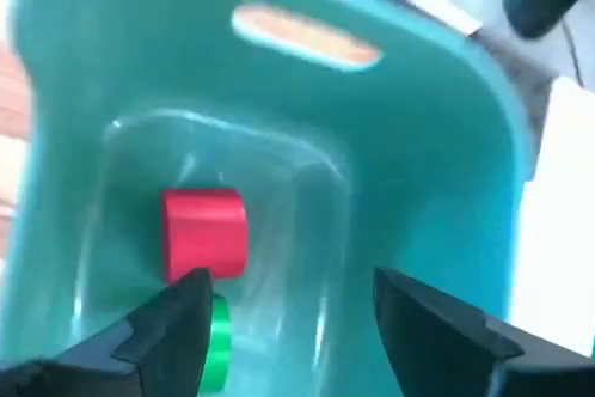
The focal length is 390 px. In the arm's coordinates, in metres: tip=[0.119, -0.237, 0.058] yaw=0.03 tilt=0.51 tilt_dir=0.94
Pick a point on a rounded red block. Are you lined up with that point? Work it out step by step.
Rounded red block: at (203, 211)
Spot straight below the gripper: (254, 268)
Gap right in the image ~ -0.020 m
Gap up in the image ~ 0.021 m
Image right, in the arm's axes = (cos(yaw), sin(yaw)) = (cos(0.03), sin(0.03)) = (1.000, 0.030)
Image up, in the arm's axes = (-sin(yaw), cos(yaw)) = (-0.030, 1.000)
Move = gap right * image right + gap up * image up = -0.020 * (1.000, 0.030) + 0.021 * (-0.030, 1.000) = (-0.021, 0.020) m
Goal = tip + move = (0.119, -0.237) + (-0.021, 0.020) = (0.098, -0.217) m
Length of the move = sqrt((-0.021)**2 + 0.020**2) = 0.029 m
Lined up (within 0.02 m)? 0.029 >= 0.02, so no
